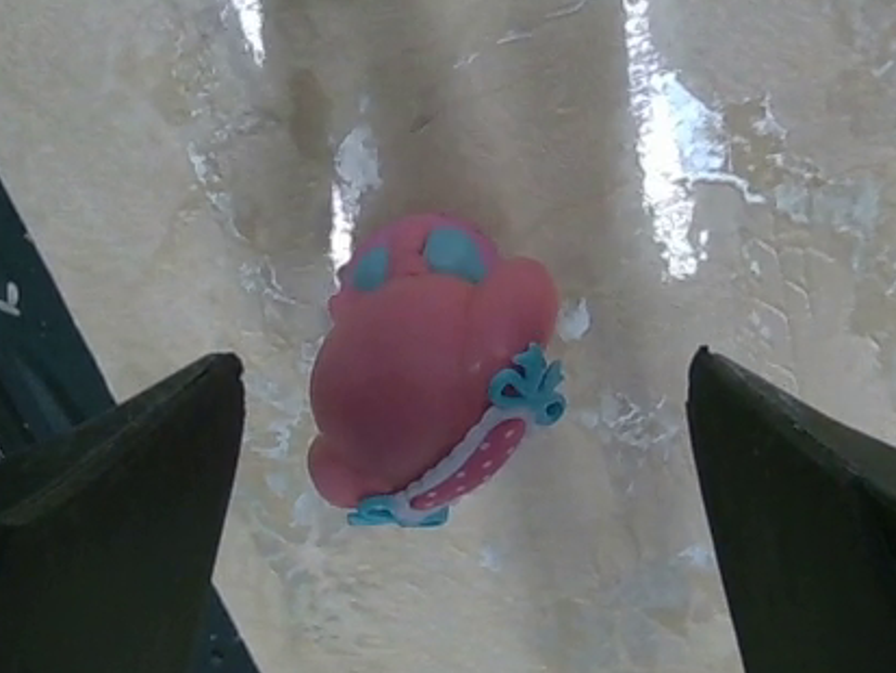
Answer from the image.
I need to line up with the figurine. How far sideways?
0.5 centimeters left

